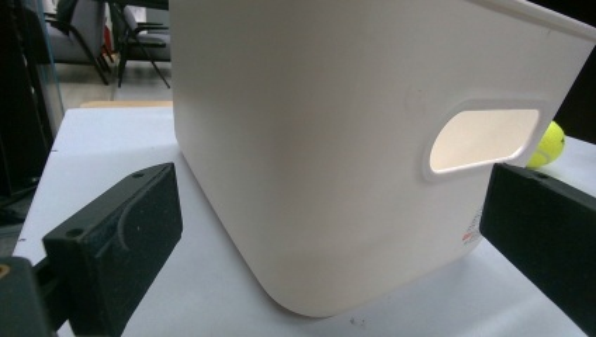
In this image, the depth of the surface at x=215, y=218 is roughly 23 cm.
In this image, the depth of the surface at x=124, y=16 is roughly 255 cm.
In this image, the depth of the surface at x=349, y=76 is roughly 9 cm.
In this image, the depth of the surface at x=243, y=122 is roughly 14 cm.
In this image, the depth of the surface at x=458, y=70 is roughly 11 cm.
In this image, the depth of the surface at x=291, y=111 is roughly 11 cm.
